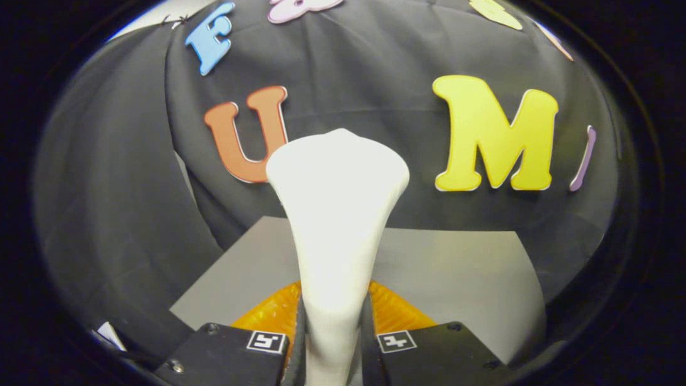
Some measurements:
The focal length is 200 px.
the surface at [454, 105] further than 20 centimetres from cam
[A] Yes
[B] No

A

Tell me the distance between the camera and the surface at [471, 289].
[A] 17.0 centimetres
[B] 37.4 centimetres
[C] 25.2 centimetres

A

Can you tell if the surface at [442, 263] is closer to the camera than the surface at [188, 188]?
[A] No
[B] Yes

B

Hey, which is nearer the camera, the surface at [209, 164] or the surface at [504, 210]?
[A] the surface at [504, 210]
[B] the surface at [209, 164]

A

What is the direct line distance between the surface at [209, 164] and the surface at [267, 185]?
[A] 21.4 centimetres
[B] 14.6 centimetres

A

